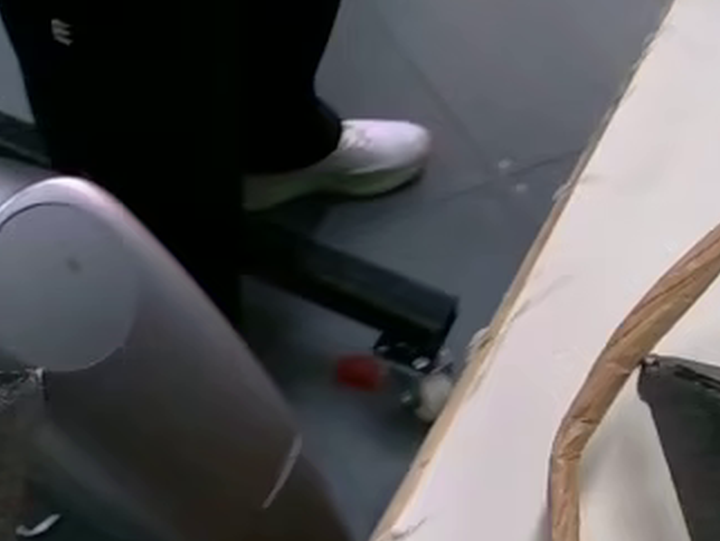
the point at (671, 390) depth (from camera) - 4.0 inches
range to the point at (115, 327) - 11.5 inches
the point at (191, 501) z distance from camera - 12.7 inches
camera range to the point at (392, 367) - 36.8 inches
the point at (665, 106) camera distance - 6.7 inches
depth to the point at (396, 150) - 43.5 inches
